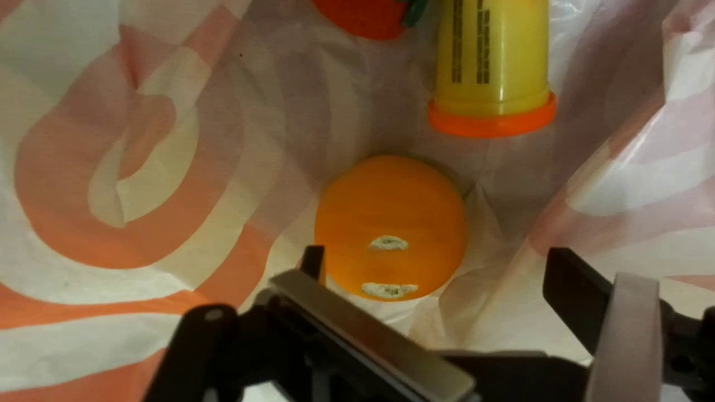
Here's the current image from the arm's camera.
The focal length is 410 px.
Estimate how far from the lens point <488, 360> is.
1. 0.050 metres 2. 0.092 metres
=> 2.
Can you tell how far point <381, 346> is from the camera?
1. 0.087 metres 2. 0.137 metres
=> 1.
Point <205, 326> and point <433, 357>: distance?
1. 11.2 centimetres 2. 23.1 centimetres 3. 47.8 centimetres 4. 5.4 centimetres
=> 4.
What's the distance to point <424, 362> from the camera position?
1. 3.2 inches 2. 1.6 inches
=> 1.
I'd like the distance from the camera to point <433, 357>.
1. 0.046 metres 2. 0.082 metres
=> 2.
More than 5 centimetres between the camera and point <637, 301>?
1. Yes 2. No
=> 1.
